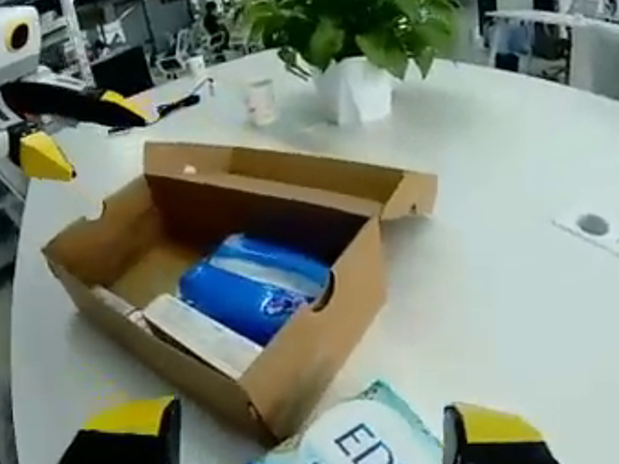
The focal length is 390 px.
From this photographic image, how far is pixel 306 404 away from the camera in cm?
23.8

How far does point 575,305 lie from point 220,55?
5872 mm

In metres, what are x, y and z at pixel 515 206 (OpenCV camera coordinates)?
(0.239, -0.029, 0.402)

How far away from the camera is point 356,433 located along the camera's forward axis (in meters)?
0.17

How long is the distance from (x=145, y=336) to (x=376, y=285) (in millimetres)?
173

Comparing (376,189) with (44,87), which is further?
(376,189)

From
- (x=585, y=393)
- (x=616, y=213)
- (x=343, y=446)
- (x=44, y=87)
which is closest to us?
(x=343, y=446)

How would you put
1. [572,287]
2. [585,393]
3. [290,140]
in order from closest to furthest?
[585,393] < [572,287] < [290,140]

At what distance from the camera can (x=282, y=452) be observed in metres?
0.17

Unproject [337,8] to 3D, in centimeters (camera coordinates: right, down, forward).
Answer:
(4.5, -35.3, 53.5)

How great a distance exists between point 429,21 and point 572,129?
31.7cm

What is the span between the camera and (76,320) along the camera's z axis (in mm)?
360

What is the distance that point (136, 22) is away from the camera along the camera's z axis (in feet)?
17.41

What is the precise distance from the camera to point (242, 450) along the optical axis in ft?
0.75

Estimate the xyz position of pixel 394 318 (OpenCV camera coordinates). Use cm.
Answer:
(7.0, 7.1, 30.8)

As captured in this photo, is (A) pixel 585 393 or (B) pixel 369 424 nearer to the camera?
(B) pixel 369 424

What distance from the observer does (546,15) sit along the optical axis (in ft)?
8.99

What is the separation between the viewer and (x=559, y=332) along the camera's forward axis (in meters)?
0.26

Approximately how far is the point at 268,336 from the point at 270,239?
4.40 inches

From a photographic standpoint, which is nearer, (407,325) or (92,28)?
(407,325)

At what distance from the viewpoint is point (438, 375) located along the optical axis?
25.4 centimetres

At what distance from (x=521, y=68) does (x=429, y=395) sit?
13.842ft

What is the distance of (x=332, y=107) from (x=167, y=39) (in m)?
5.95
